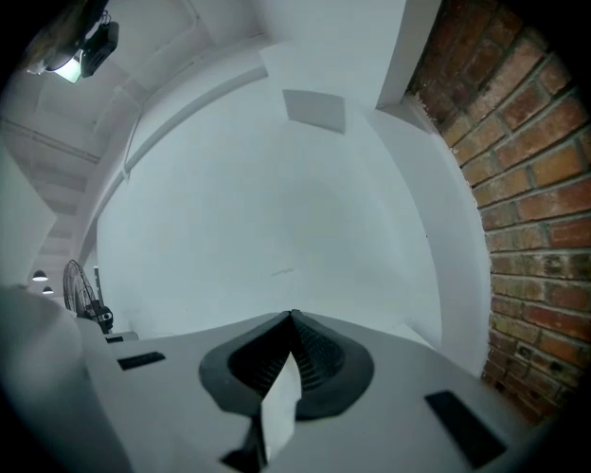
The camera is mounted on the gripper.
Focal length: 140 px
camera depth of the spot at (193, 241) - 20 in
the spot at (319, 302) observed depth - 16 in
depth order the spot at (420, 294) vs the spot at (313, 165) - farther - the spot at (313, 165)
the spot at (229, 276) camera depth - 18 in
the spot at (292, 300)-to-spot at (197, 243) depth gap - 3 in
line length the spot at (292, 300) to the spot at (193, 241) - 17 in
